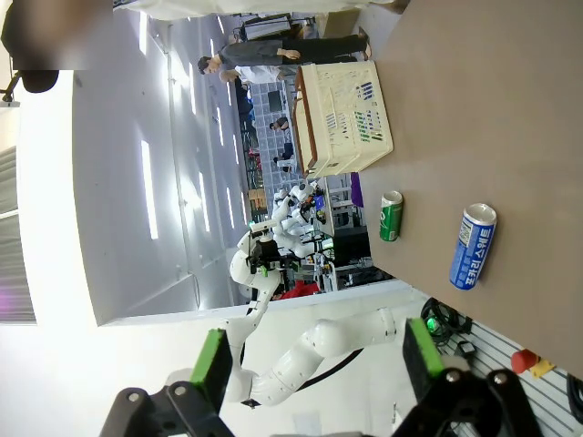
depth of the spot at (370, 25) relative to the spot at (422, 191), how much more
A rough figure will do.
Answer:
About 2.2 metres further away.
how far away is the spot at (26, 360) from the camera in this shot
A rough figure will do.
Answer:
That's 1.8 metres.
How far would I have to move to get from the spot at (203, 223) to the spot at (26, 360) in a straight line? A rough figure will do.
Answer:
Roughly 2.8 metres in a straight line.
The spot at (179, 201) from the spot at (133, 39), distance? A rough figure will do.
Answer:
Close to 1.9 metres.
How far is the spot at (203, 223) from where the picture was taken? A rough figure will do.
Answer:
It's roughly 4.3 metres from the lens.
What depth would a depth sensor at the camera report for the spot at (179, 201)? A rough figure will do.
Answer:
The camera is 3.6 metres from the spot at (179, 201).
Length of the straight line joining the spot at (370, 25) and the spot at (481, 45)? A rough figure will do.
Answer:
Just about 3.2 metres.
